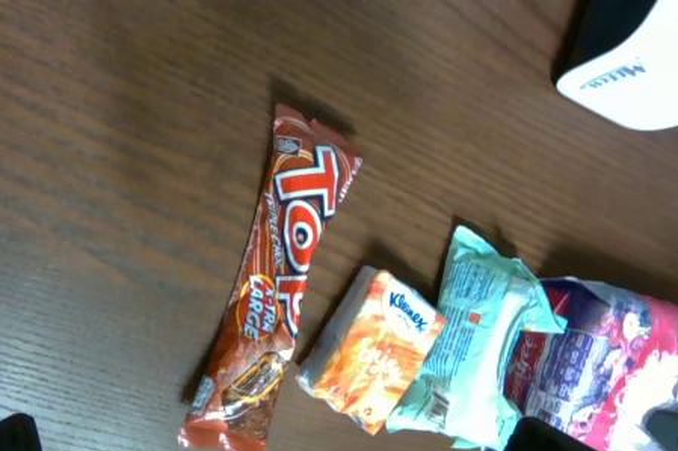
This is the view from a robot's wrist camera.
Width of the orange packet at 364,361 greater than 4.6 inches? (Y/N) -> N.
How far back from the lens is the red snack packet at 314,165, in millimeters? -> Approximately 227 millimeters.
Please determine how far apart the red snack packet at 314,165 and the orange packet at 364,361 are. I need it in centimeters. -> Approximately 9.9 centimeters.
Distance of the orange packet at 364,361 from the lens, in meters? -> Approximately 0.245 meters.
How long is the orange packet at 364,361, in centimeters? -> Approximately 7.2 centimeters.
